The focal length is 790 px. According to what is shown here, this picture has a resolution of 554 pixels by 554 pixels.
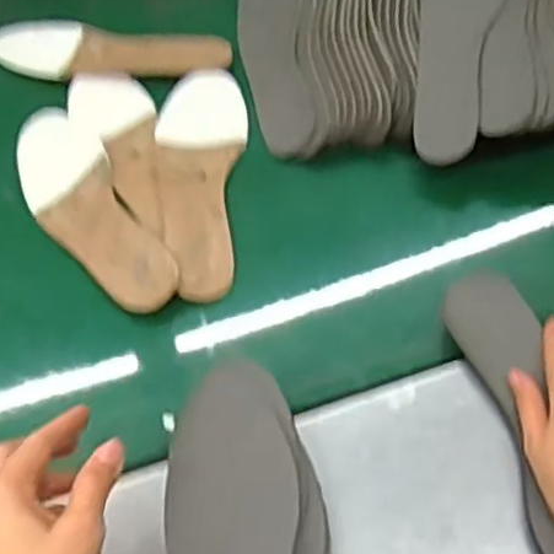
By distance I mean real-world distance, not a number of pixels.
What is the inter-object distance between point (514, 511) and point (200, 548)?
0.195 metres

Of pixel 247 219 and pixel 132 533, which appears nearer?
pixel 132 533

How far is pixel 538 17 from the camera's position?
0.658 meters

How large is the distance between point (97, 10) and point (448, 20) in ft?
1.445

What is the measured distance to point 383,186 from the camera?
698mm

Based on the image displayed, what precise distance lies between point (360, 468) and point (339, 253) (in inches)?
8.11

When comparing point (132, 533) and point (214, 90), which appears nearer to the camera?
point (132, 533)

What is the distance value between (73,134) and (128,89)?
0.240ft

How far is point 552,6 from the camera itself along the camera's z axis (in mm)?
656

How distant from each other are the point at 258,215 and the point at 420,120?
0.162m

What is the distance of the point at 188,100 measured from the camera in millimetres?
762

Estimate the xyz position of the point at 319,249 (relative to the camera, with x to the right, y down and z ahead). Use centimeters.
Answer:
(3.7, -2.3, 67.2)

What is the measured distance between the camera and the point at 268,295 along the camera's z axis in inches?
25.66

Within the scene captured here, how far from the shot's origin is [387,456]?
0.525m

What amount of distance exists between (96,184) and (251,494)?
0.351 meters

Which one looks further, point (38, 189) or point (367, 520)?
point (38, 189)

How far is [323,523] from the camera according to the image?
1.624 ft

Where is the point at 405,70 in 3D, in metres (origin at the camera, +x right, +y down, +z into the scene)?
(0.117, -0.187, 0.706)

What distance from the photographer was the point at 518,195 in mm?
661

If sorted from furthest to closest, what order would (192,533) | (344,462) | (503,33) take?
1. (503,33)
2. (344,462)
3. (192,533)

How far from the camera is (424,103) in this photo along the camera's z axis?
26.48 inches

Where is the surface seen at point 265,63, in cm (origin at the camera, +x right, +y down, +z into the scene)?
(-1.0, -20.9, 77.2)

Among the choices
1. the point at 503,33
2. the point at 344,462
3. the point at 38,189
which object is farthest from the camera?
the point at 38,189
